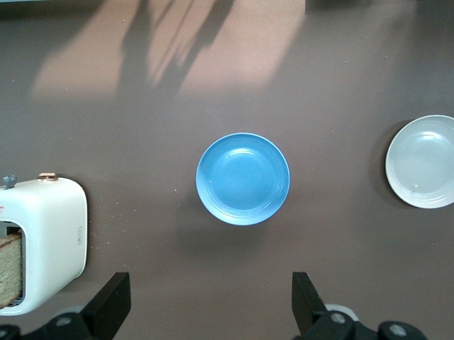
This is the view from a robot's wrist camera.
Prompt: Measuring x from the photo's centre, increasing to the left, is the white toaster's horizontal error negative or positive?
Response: positive

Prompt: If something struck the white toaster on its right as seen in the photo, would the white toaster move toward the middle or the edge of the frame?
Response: the edge

